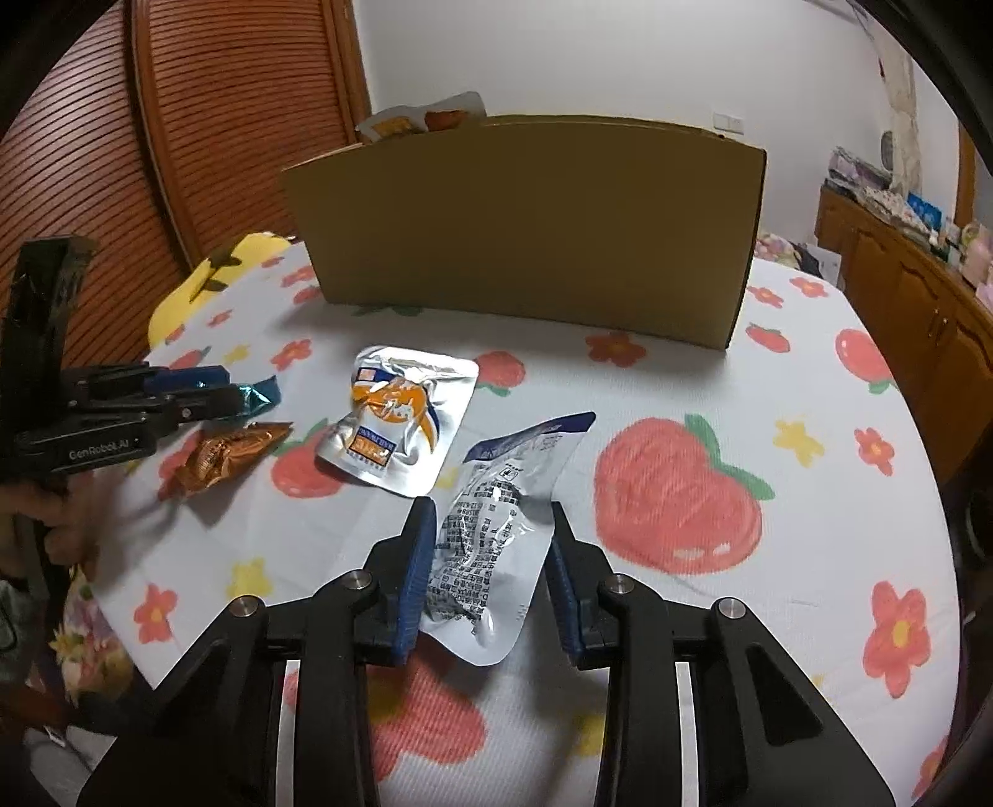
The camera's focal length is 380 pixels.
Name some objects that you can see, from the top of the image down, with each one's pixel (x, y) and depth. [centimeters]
1. brown cardboard box: [632, 225], 16.7 cm
2. yellow plush toy: [226, 264], 59.7 cm
3. brown candy wrapper: [217, 458], 14.9 cm

